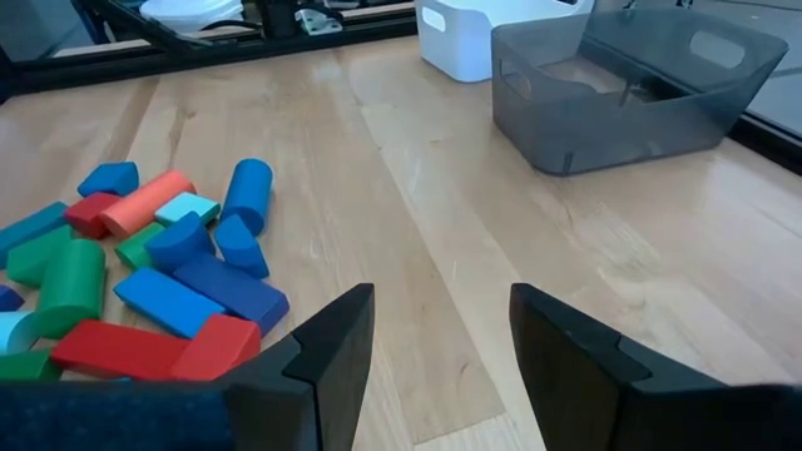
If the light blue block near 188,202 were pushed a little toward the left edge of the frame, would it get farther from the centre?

Yes

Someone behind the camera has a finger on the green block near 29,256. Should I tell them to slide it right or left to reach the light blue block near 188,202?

Right

